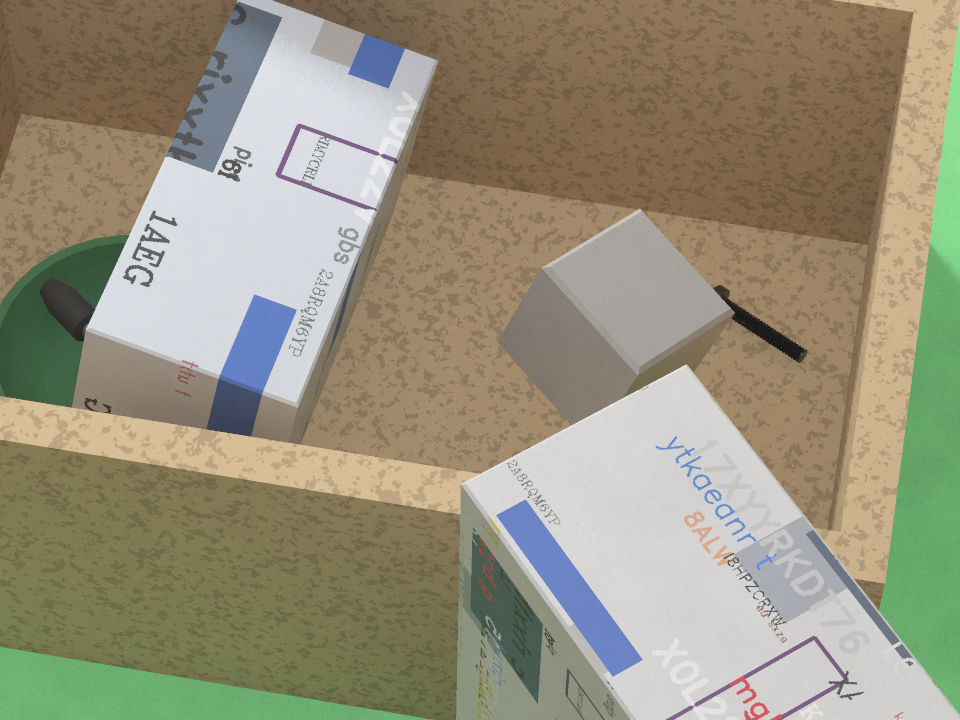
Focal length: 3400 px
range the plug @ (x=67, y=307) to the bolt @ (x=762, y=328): 21.2 centimeters
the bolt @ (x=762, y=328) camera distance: 104.5 centimeters
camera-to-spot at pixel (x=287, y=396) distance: 91.9 centimeters
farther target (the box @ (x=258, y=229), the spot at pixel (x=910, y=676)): the box @ (x=258, y=229)
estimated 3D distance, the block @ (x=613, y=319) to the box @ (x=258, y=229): 10.3 centimeters
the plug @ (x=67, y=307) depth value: 102.5 centimeters
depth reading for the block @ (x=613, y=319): 92.6 centimeters
